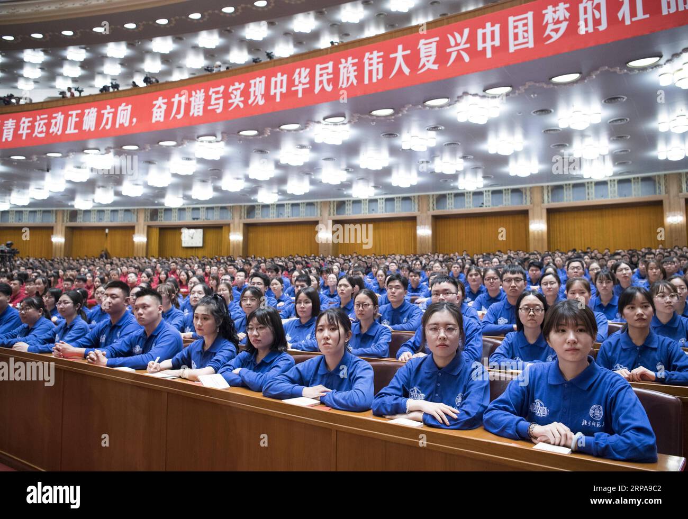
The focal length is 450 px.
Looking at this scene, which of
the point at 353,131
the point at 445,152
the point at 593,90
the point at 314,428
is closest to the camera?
the point at 314,428

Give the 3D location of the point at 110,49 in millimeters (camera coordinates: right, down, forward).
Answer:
(-7872, -7077, 15328)

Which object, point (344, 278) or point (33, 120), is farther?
point (33, 120)

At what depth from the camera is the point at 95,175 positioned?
13891 millimetres

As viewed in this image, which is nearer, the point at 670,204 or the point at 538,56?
the point at 538,56

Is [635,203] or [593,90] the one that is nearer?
[593,90]

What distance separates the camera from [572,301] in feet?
7.29

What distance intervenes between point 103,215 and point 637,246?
23.8 meters

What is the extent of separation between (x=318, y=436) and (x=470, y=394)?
31.2 inches

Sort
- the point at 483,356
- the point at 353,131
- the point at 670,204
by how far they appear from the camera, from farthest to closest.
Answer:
the point at 670,204
the point at 353,131
the point at 483,356

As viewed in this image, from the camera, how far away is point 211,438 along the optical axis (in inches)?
96.2

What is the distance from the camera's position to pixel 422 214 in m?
17.8

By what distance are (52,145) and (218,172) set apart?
14.6 feet

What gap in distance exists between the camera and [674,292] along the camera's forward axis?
3654mm

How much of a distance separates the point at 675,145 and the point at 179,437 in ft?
38.6

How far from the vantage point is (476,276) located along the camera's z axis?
22.2 ft

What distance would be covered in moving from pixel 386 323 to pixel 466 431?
3.40 m

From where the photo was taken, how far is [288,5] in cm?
1229

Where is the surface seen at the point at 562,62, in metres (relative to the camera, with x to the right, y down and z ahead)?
(2.91, -2.62, 6.03)

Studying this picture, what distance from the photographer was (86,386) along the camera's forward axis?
10.0ft

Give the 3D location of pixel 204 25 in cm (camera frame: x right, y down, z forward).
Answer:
(-414, -694, 1347)

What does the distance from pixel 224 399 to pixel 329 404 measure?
1.95ft

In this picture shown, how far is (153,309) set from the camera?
379 centimetres
